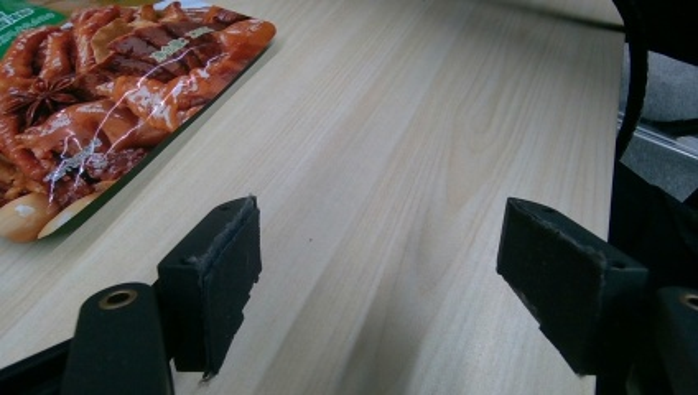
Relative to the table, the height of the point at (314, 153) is 0 millimeters.
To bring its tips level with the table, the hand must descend 37 millimeters.
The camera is 136 millimeters above the table.
